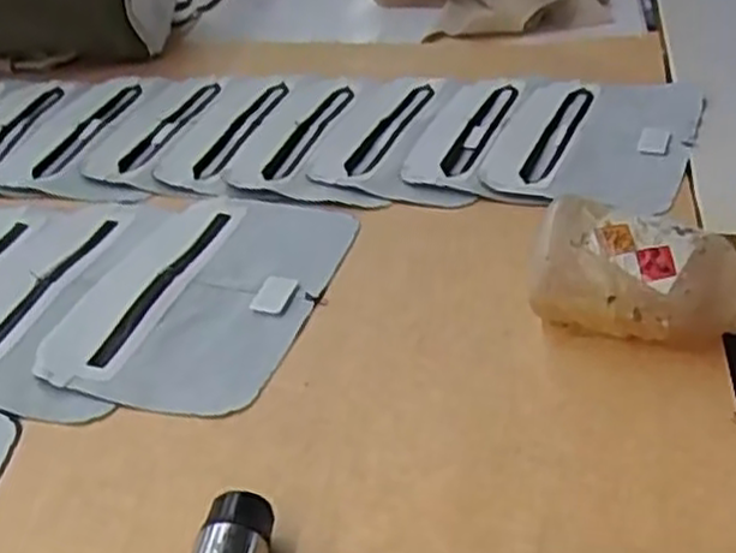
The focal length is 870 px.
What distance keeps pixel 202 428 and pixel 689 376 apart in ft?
0.775

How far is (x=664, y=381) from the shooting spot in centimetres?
41.6

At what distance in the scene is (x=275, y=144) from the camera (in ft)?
2.112

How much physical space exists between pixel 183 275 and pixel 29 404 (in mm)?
115

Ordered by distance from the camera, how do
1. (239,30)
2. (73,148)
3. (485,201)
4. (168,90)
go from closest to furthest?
(485,201)
(73,148)
(168,90)
(239,30)

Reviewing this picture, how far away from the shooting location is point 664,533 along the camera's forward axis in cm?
34.9

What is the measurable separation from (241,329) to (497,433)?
0.156 meters

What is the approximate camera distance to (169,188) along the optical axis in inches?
24.06

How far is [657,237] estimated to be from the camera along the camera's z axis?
0.413 meters

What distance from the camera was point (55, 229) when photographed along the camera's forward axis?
1.897ft

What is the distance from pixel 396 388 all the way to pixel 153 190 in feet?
0.876

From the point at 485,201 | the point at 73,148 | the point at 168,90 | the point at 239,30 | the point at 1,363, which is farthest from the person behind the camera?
the point at 239,30

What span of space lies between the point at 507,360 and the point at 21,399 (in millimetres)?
247

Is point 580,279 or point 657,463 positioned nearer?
point 657,463

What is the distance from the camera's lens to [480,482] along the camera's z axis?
0.379 metres

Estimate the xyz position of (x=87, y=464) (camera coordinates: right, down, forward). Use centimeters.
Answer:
(-13.0, 8.7, 40.9)

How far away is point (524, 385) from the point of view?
0.428 m

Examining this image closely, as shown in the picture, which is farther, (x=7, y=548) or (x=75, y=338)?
(x=75, y=338)

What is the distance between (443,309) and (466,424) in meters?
0.091

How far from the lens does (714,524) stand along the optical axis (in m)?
0.347

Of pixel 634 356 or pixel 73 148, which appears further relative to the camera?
pixel 73 148

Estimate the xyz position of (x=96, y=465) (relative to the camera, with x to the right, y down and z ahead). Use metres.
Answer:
(-0.125, 0.087, 0.406)

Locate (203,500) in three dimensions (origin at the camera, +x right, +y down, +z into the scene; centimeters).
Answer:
(-7.2, 9.8, 38.5)
